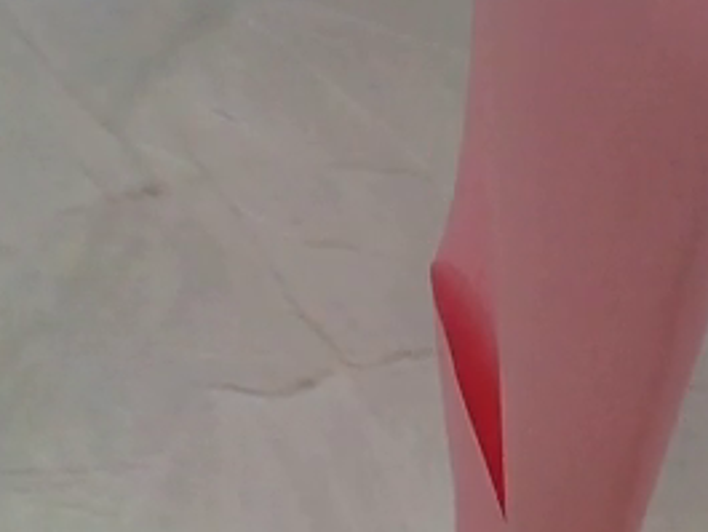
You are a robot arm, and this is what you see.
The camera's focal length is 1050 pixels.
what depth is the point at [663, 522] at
The range from the camera to the point at [663, 522] is 22.5 centimetres.

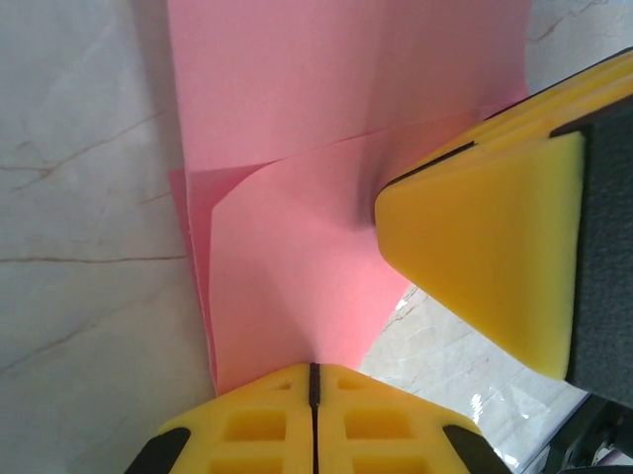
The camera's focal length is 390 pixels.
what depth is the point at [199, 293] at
The range from the camera to the point at [199, 293] is 6.9 centimetres.

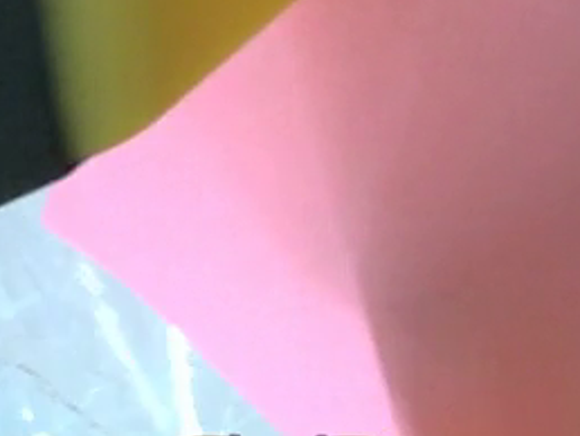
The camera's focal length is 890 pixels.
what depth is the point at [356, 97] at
The range from the camera to the point at [356, 97] is 9.0 centimetres.

